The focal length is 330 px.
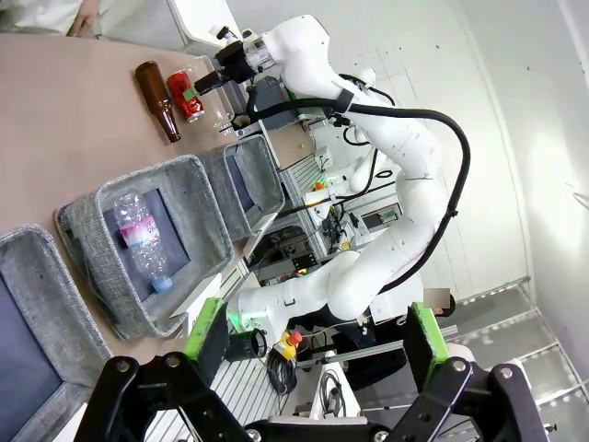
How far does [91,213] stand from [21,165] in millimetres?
148

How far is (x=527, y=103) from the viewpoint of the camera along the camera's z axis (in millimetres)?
2273

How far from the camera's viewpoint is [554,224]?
244.3 centimetres

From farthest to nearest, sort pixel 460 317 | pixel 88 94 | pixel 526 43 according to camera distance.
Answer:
pixel 460 317
pixel 526 43
pixel 88 94

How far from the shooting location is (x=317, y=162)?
271.4cm

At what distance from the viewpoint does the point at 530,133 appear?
7.919 feet

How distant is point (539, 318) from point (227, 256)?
378.1cm

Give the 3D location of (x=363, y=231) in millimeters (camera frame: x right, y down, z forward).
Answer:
(516, 42, 2473)

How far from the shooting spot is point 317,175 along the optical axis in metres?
2.586

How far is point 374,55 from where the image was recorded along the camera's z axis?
290.7 centimetres

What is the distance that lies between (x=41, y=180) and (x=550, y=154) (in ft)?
10.407

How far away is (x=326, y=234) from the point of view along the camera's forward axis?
7.429 feet

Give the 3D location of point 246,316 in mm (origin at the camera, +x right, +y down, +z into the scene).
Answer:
(-145, 271, 973)

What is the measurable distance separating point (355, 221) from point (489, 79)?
6.724 ft

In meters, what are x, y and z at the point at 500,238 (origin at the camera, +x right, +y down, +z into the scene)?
(2.335, 0.137, 3.296)

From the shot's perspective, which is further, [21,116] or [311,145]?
[311,145]

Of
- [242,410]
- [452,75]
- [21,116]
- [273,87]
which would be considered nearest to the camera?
[21,116]

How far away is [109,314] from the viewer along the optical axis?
0.408m

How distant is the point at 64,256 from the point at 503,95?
349.5 cm

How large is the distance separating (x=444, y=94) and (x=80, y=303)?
11.190ft

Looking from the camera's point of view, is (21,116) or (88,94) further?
(88,94)

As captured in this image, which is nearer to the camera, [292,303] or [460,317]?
[292,303]

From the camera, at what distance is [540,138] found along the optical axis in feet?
7.450
